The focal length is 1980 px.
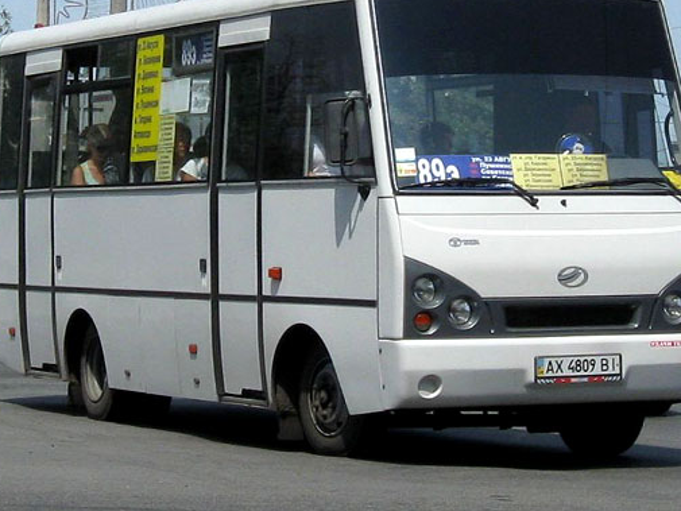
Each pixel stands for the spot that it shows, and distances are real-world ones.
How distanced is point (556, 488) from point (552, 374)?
2.69ft

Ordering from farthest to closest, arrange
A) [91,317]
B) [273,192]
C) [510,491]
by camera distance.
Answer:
[91,317] > [273,192] > [510,491]

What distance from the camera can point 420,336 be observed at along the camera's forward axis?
35.1 ft

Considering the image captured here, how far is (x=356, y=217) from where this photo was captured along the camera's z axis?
11.1m

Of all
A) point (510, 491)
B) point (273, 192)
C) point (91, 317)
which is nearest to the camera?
point (510, 491)

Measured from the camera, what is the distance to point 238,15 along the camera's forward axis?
12.6 meters

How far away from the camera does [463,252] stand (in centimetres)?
1073

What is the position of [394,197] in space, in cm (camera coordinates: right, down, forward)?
(29, -31, 1078)

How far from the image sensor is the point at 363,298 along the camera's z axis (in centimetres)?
1104

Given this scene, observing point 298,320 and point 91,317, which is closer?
point 298,320

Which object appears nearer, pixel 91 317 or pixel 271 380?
pixel 271 380

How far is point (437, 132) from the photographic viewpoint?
36.1 feet

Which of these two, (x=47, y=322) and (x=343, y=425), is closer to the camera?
(x=343, y=425)

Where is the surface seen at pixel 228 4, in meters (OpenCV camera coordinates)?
(-0.72, -1.61, 12.73)

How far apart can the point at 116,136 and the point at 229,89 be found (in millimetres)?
1777

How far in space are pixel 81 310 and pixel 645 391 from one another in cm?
521

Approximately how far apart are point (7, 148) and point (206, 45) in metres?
3.55

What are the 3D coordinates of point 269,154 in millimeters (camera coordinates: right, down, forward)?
(-434, -615, 12112)

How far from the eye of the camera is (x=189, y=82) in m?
13.2

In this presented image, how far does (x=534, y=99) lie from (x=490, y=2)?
65 centimetres

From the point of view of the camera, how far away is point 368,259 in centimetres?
1096

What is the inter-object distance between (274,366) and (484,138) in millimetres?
2043

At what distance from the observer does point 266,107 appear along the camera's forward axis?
12170 millimetres
